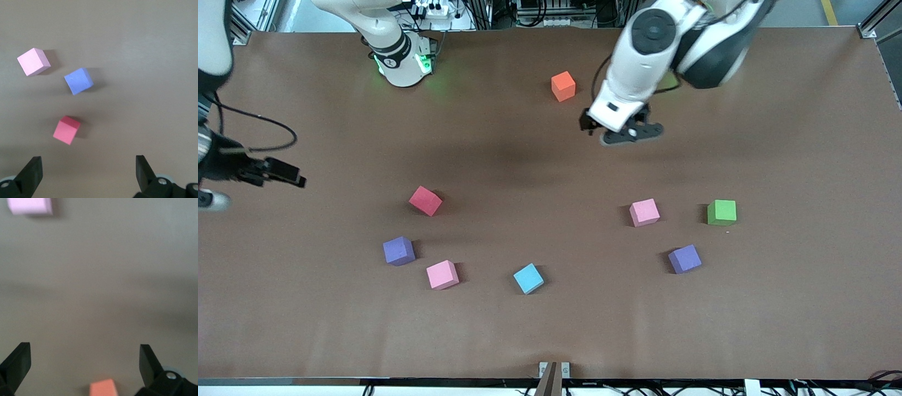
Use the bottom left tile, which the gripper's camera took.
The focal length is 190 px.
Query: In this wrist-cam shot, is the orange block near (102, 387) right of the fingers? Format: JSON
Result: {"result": true}
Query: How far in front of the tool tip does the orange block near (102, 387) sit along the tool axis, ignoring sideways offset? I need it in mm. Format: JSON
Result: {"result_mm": 289}
